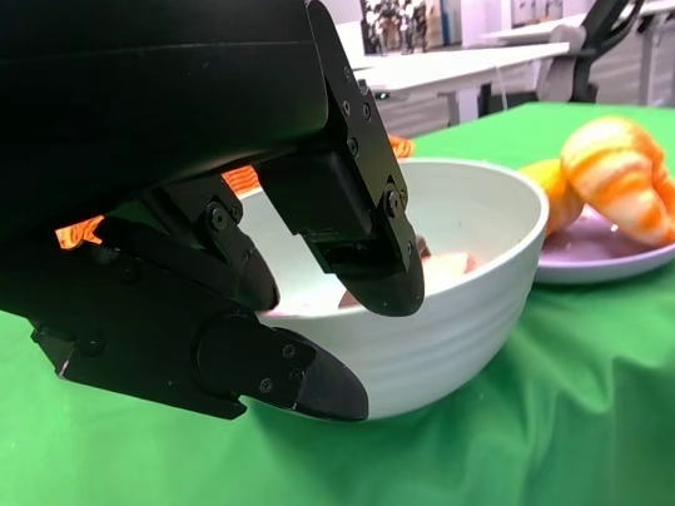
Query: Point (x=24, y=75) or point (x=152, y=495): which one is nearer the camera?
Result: Point (x=24, y=75).
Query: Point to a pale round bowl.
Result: (x=468, y=298)
